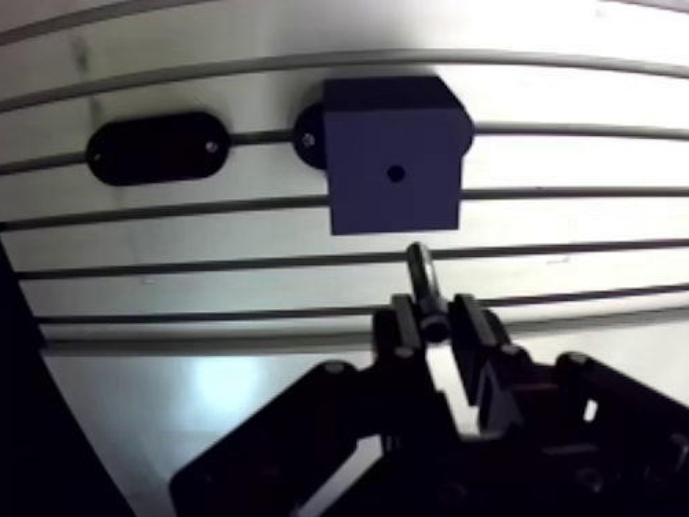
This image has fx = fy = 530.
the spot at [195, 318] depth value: 43.0 cm
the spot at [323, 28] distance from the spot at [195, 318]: 25.6 cm
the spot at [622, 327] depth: 43.1 cm
